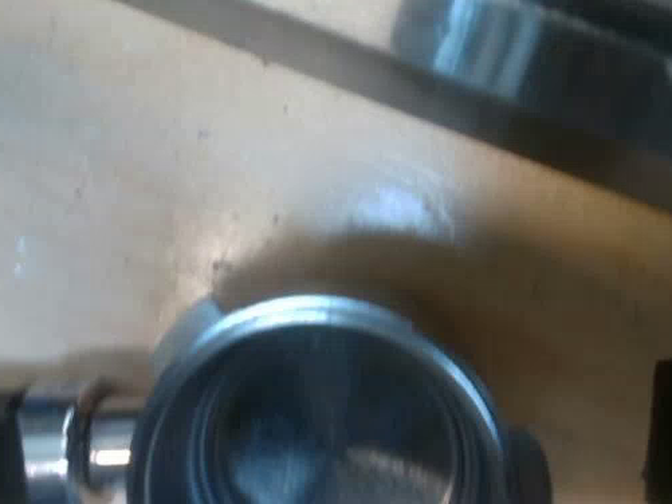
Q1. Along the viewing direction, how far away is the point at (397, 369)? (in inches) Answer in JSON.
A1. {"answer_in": 4.4}

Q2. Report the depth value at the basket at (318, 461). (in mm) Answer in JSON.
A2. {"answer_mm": 116}

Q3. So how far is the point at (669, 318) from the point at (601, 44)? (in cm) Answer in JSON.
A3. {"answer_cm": 4.9}

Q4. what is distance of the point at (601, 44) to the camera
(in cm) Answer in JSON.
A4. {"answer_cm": 14.0}

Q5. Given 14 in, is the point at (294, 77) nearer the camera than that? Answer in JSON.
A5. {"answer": true}

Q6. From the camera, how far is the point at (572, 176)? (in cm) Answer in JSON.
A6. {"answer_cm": 14.5}

